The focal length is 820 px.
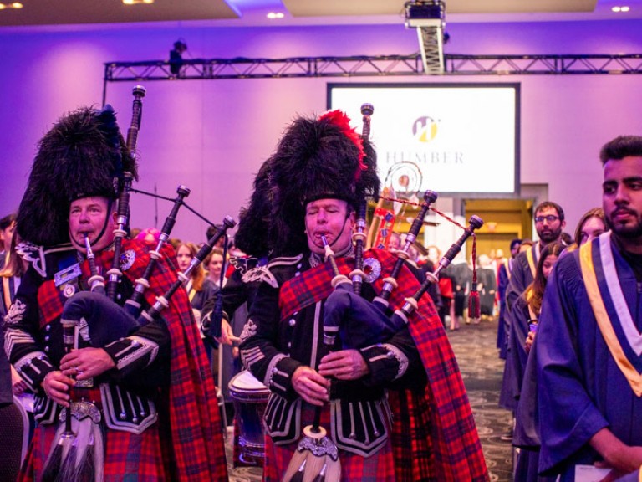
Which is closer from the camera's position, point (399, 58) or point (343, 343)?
point (343, 343)

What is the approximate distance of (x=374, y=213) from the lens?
4.20 metres

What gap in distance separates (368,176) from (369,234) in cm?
201

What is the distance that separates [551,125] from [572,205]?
1413mm

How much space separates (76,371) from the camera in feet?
8.64

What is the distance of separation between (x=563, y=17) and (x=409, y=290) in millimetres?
12312

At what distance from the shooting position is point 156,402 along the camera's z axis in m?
2.97

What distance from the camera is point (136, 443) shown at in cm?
278

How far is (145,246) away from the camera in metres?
3.03

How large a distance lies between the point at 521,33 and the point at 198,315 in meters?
9.71

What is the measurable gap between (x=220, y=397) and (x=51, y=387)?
148 inches

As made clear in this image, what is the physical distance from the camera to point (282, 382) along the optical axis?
2.56 meters

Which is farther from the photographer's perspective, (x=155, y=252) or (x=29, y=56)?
(x=29, y=56)

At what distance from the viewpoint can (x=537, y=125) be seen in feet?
46.0

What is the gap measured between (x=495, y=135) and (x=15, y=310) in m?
9.55

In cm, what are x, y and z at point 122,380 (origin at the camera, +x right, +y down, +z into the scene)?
(-66, 46, 272)

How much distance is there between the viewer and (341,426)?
8.46ft

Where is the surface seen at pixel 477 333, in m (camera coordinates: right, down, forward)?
(2.78, 1.64, 14.54)

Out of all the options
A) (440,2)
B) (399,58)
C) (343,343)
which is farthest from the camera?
(399,58)

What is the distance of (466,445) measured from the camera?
2.69m

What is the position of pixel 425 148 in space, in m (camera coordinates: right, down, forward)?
(1.50, -1.32, 11.77)

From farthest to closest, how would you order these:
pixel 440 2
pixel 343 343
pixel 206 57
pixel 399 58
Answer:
1. pixel 206 57
2. pixel 399 58
3. pixel 440 2
4. pixel 343 343

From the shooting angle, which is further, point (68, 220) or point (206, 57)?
point (206, 57)
